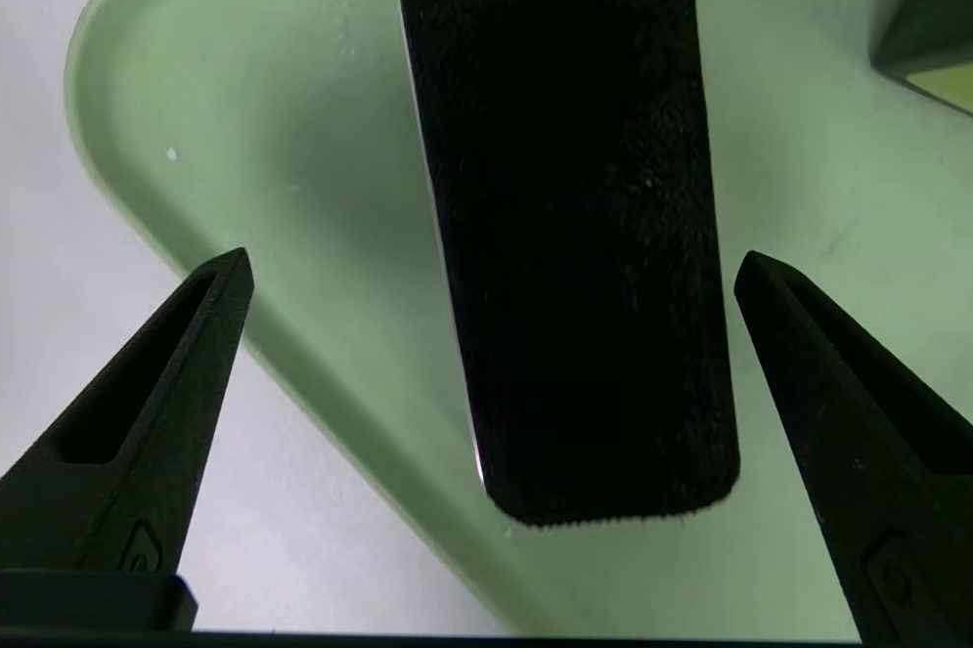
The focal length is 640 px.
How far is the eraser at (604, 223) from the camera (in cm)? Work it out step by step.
Physical size ≈ 5.3 cm
Edges: (440, 240), (715, 213)
Size in pixels = √((715 - 440)² + (240 - 213)²) = 276 px
Distance = focal length × physical size / size in pixels = 640 × 5.3 / 276 = 12.3 cm
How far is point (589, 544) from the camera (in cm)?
17.3
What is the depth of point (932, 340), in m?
0.151
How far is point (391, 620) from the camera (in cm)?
18.7
